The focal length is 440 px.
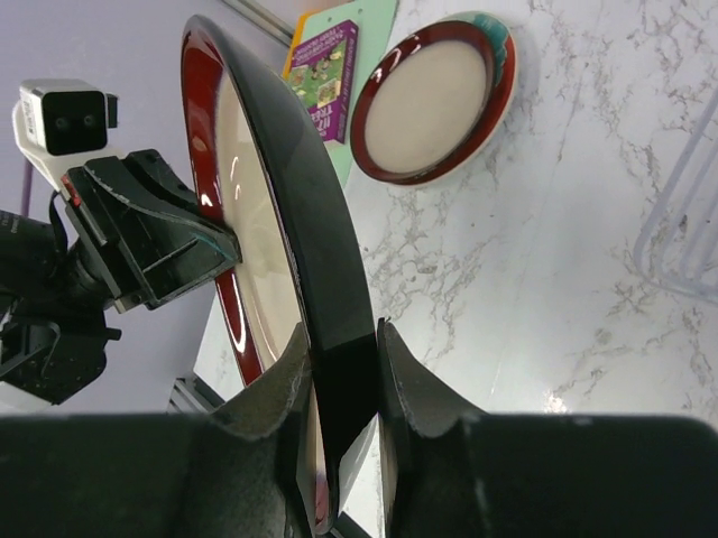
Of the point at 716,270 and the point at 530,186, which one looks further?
the point at 530,186

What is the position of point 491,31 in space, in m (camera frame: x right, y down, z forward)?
(0.145, -0.255, 0.466)

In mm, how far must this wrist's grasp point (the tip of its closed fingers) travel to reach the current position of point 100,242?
206

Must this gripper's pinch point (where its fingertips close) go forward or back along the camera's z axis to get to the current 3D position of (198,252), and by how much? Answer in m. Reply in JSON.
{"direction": "forward", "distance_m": 0.116}

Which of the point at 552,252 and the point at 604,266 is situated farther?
the point at 552,252

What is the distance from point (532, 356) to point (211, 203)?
30.4 centimetres

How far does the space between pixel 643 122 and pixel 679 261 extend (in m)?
0.126

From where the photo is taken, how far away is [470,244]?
0.467 m

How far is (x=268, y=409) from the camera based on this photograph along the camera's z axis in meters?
0.078

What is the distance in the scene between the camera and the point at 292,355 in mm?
109

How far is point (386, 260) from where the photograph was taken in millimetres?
548

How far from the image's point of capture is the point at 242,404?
0.264 feet

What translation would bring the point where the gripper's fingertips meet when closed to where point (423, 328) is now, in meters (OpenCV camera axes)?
(0.075, 0.045, 0.337)

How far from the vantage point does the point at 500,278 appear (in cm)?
43.4

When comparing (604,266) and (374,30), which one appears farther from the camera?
(374,30)

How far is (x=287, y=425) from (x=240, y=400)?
2.2cm

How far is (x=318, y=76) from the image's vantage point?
685mm

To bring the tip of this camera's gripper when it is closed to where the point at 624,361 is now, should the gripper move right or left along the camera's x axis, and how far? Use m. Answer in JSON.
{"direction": "right", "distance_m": 0.214}

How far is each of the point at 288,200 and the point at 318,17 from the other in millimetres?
783

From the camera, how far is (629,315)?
348 millimetres

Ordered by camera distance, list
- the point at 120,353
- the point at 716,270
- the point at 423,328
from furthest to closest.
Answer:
the point at 120,353, the point at 423,328, the point at 716,270

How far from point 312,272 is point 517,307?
0.354 metres

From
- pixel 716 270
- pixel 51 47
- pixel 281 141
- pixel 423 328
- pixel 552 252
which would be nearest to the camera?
pixel 281 141

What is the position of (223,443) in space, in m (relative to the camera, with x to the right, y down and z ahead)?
(-0.012, 0.016, 0.039)

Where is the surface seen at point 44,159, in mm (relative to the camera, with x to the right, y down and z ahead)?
(-199, -70, 277)

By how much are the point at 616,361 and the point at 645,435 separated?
1.213 feet

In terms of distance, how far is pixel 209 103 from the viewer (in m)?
0.210
